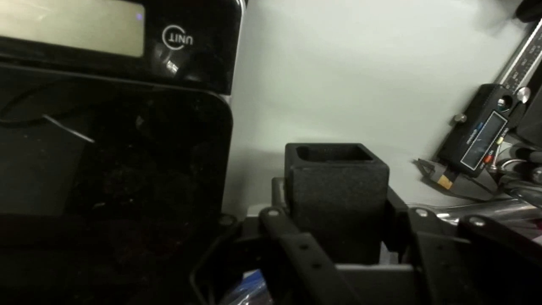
what is distance between the hollow black block at pixel (336, 187) and pixel (474, 87)
[centimetres] Digits only.

15.0

What's the depth of the hollow black block at pixel (336, 187) in this frame, in centimetres? Digits only.

13.6

Find the depth of pixel (474, 87). [centimetres] Digits only.

21.6

At what distance from the camera does pixel (342, 186) appear, in centimetres? Digits only.

13.6

From where the camera stands, is pixel (41, 108) or pixel (28, 257) closer?

pixel (41, 108)

